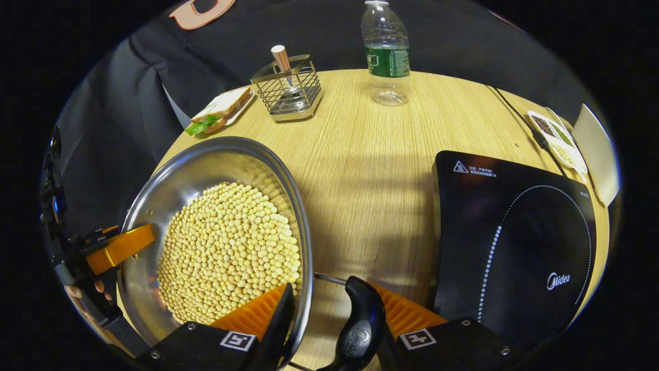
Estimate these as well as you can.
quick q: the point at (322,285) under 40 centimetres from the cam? Yes.
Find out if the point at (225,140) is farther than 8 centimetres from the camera Yes.
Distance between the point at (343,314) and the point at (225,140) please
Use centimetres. 21.6 centimetres.
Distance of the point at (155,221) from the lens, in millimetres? 188 millimetres.
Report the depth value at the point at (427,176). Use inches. 8.4 inches.
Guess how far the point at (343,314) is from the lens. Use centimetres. 14.4 centimetres.
